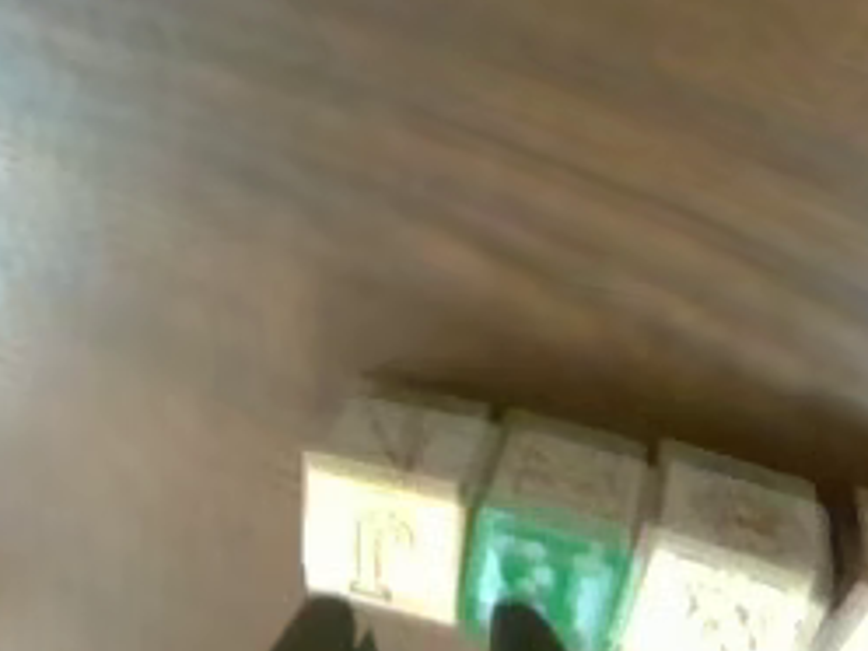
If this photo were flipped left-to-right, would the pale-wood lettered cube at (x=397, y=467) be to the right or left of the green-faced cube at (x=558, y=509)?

right

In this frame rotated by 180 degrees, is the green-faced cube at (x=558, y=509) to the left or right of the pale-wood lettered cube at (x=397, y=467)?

left

